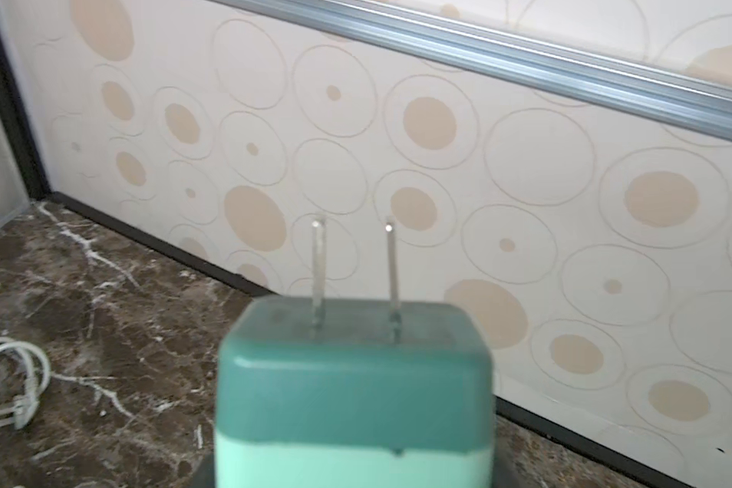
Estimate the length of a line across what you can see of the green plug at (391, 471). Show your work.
Real size ≈ 4.0 cm
Edges: (215, 471), (491, 471)
Size in the image = 491 − 215 = 276 px
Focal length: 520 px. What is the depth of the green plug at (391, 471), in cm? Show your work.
Distance = focal length × real size ÷ size in the image = 520 × 4.0 ÷ 276 = 7.5 cm
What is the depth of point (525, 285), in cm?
58.9
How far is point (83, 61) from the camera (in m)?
0.720
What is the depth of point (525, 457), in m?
0.605
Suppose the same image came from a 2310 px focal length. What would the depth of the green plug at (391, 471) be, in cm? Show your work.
Distance = focal length × real size ÷ size in the image = 2310 × 4.0 ÷ 276 = 33.5 cm
